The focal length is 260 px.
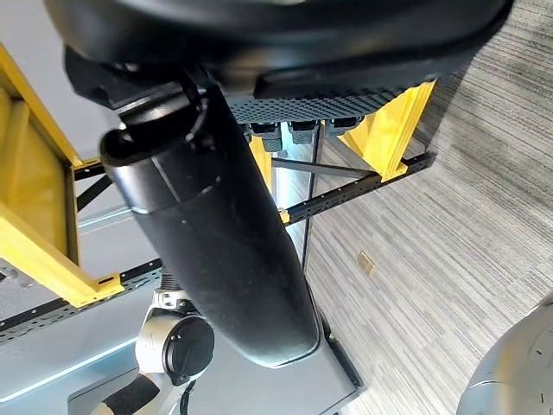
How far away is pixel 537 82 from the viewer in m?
0.551

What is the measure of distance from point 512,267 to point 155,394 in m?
0.880

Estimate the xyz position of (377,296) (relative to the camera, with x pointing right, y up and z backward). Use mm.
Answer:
(502, -402, -1298)

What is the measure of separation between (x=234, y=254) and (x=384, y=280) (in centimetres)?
129.0

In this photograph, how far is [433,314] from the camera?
100.8cm

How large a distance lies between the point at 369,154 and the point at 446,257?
17.77 inches

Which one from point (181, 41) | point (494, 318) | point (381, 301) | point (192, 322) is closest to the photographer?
point (181, 41)

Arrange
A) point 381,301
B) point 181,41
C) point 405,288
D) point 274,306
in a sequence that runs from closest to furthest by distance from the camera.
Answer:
point 181,41
point 274,306
point 405,288
point 381,301

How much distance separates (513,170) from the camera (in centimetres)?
64.0

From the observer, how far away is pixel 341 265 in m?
1.503

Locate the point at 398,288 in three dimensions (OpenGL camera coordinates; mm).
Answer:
(531, -318, -1135)

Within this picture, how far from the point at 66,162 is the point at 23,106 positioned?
0.615 feet

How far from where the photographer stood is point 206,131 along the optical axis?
52 mm

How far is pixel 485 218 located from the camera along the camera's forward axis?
733 millimetres

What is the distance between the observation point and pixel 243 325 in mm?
75

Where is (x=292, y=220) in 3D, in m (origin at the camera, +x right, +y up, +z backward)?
(0.043, -0.013, -0.675)

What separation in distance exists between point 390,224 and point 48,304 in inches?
42.04

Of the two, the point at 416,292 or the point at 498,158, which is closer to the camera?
the point at 498,158

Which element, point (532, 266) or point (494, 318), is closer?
point (532, 266)

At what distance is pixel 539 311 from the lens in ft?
1.050

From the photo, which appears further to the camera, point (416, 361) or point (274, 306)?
point (416, 361)

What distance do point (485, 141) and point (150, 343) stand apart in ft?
2.779

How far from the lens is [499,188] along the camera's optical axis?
26.68 inches
